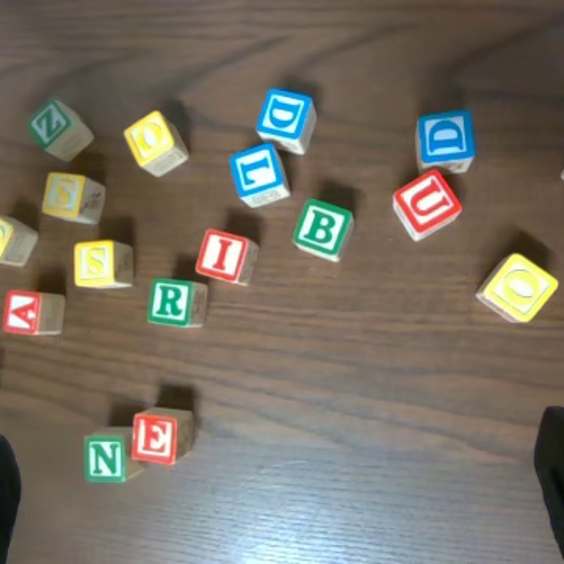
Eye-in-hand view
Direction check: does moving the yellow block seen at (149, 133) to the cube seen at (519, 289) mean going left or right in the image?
right

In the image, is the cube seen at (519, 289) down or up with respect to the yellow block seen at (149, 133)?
down

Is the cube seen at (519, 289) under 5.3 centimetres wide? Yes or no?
Yes

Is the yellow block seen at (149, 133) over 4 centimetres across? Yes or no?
No

